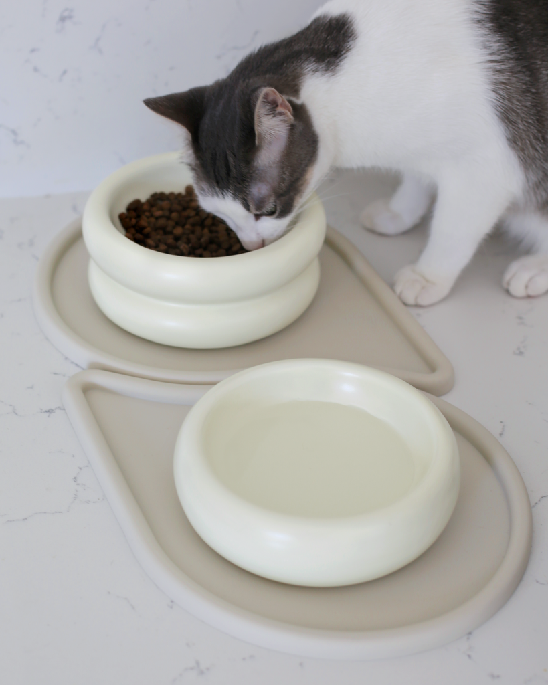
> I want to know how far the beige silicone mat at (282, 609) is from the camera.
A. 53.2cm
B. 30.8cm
A. 53.2cm
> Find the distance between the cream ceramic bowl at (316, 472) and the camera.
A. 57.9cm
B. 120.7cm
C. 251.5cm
A. 57.9cm
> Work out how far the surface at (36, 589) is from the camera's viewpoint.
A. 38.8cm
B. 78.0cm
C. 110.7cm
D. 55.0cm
D. 55.0cm
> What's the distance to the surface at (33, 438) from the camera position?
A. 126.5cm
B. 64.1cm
B. 64.1cm
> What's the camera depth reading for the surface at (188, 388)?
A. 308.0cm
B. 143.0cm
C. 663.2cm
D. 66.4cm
D. 66.4cm
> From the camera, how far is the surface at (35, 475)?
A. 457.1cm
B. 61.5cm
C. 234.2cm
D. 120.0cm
B. 61.5cm
